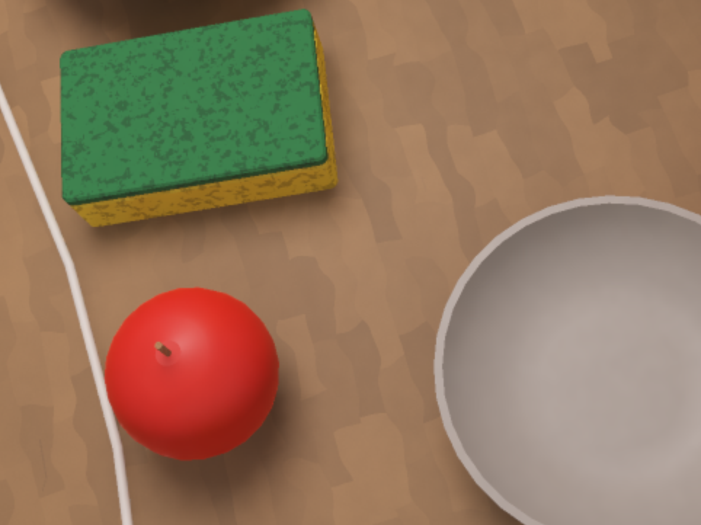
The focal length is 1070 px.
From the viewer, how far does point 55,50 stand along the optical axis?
48.6 centimetres

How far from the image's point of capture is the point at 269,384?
382mm

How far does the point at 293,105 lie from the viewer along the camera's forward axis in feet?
1.388

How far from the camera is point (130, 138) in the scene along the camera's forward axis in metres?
0.430

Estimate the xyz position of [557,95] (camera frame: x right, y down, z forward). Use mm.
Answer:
(85, -69, 439)

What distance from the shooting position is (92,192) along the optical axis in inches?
16.71

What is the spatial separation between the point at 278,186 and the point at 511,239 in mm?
99

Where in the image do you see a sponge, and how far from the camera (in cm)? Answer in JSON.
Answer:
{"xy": [195, 119], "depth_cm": 42.8}

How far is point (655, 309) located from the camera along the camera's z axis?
0.399 meters

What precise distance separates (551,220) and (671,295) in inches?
2.11

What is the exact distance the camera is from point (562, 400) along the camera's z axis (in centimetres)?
39.3

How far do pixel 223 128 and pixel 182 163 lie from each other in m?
0.021

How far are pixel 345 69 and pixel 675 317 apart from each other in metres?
0.173

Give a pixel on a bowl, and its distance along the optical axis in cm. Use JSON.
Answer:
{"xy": [621, 374], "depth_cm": 39.3}

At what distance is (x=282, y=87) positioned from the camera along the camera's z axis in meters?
0.427

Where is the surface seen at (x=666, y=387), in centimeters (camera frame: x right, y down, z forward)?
(11.6, 4.6, 38.9)
